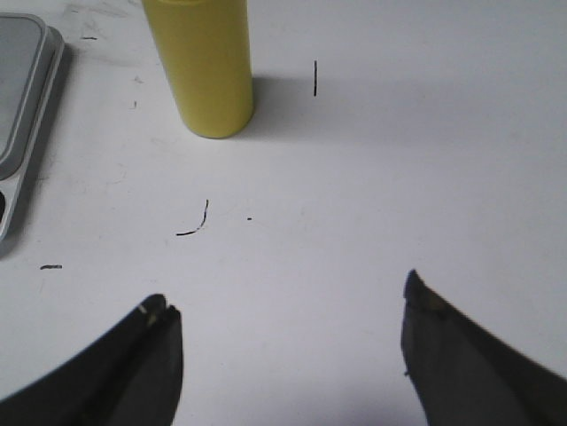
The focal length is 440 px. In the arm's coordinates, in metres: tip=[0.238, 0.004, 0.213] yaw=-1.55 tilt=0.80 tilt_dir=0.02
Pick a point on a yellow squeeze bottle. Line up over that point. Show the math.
Yellow squeeze bottle: at (199, 35)
Spot straight below the gripper: (291, 375)
Offset right in the image ≈ -0.050 m
Offset up in the image ≈ 0.181 m
Image right, in the arm's axes = (cos(yaw), sin(yaw)) = (cos(-1.55), sin(-1.55)) = (0.021, -1.000)
Image up, in the arm's axes = (-sin(yaw), cos(yaw)) = (1.000, 0.021)
Move = offset right · image right + offset up · image up = -0.050 · (0.021, -1.000) + 0.181 · (1.000, 0.021) = (0.180, 0.054) m
Goal = tip + move = (0.238, 0.004) + (0.180, 0.054) = (0.418, 0.058) m
Distance to move = √(0.180² + 0.054²) = 0.188 m
Already lined up (within 0.02 m)? 0.188 ≥ 0.02, so no
